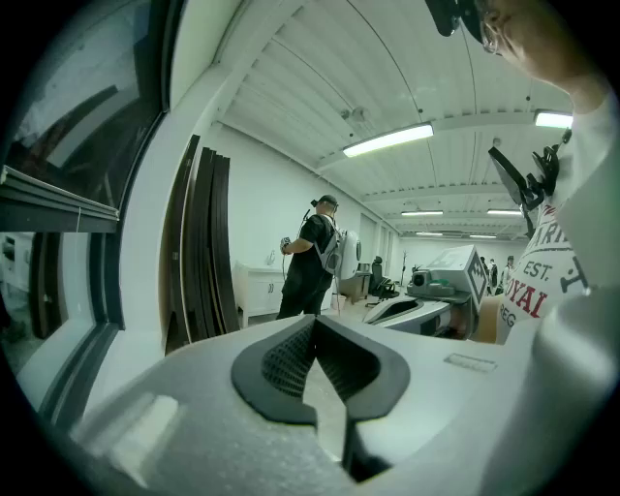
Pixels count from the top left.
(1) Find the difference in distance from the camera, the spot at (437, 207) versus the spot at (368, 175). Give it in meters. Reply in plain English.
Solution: Approximately 0.49 m.
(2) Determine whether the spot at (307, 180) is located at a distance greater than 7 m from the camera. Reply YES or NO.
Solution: NO
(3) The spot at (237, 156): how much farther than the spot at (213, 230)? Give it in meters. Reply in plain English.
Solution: About 0.88 m further away.
